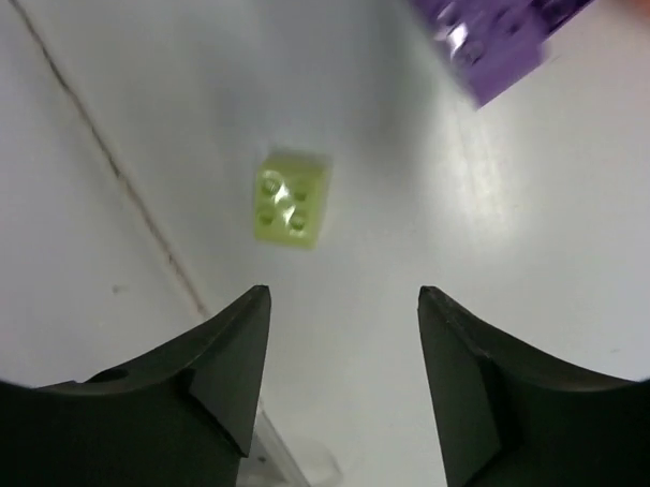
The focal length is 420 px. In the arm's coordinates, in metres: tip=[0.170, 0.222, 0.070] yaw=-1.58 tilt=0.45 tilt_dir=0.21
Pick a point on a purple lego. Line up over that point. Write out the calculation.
Purple lego: at (489, 19)
Going straight down, the gripper lands at: (360, 208)
Error right in the picture ≈ 0.049 m
Error up in the picture ≈ 0.089 m
Picture right, in the arm's axes = (cos(yaw), sin(yaw)) = (cos(-1.58), sin(-1.58)) = (-0.009, -1.000)
Picture up, in the arm's axes = (-sin(yaw), cos(yaw)) = (1.000, -0.009)
Move = error right · picture right + error up · picture up = 0.049 · (-0.009, -1.000) + 0.089 · (1.000, -0.009) = (0.089, -0.050) m
Goal = tip + move = (0.170, 0.222) + (0.089, -0.050) = (0.259, 0.172) m
Length of the move = √(0.089² + (-0.050)²) = 0.102 m
Lined up before the move (within 0.02 m)? 0.102 ≥ 0.02, so no
